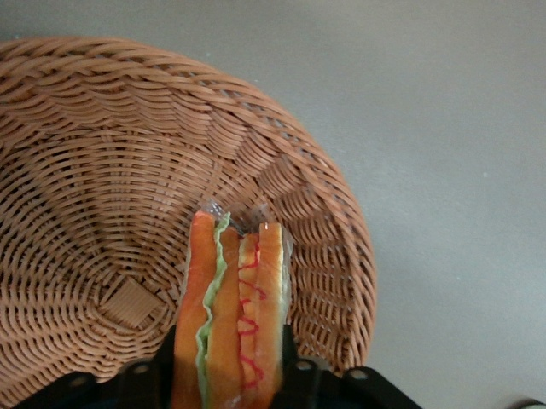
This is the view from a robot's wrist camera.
Point (242, 91) is less than 0.3 meters from camera, true? Yes or no?
yes
I need the actual distance from point (148, 200) to point (405, 14), not the on-screen one. Answer in metres. Leave out the unit.
0.206
Report the depth value at point (148, 200). Answer in metres. Leave out the unit.
0.195
Estimate how far from the lens point (473, 248) is. Answer in metres. Leave out the unit.
0.270
Check which of point (487, 296) and point (405, 14) is farther from the camera.
point (487, 296)
i need the depth for point (223, 156)
Answer in metres. Leave out the unit.
0.188
